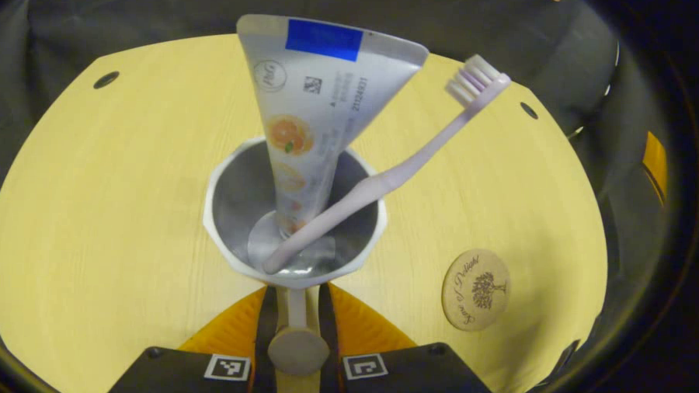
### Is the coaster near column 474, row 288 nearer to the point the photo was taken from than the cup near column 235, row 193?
no

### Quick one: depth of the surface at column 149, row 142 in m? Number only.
0.202

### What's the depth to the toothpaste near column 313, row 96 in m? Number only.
0.065

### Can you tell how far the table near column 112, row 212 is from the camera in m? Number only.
0.157

